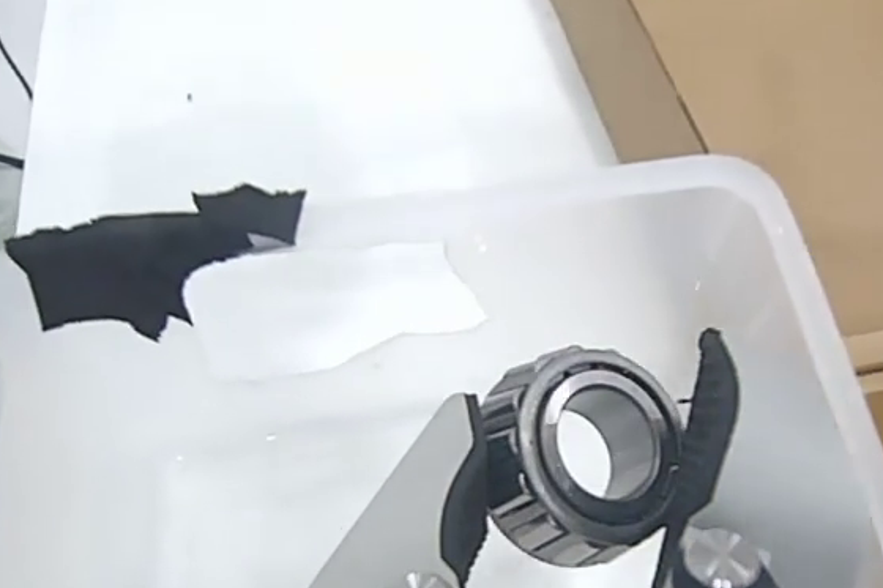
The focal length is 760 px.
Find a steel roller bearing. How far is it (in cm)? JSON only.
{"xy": [565, 524], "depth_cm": 11.6}
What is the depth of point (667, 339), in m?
0.24
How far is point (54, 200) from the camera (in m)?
0.29
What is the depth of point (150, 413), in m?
0.23
